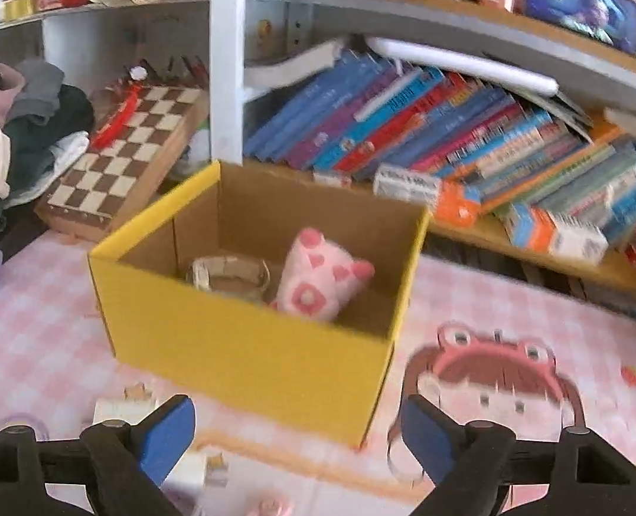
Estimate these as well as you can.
how far between the box @ (244, 354) and the chessboard @ (127, 153)
No need to be exact. Tell me briefly. Answer: ~38 centimeters
In this picture, how far from the camera is pixel (224, 75)? No need to be exact. Tell me briefly. Answer: 53 centimeters, roughly.
How do the chessboard @ (127, 153) and the plush @ (318, 283) compare, which is closer to the camera? Tell me briefly. Answer: The plush, by the look of it.
How much distance separates the camera from the box @ (244, 354)? No need to be exact. Tell me briefly. Answer: 30 centimeters or so.
Any idea how far pixel (289, 26) is from the plush @ (318, 283)? No need to be exact. Tell me briefly. Answer: Straight line: 55 centimeters.
So how far away from us is pixel (267, 503) in this picture? No need to be exact. Tell me briefly. Answer: I'd say 26 centimeters.
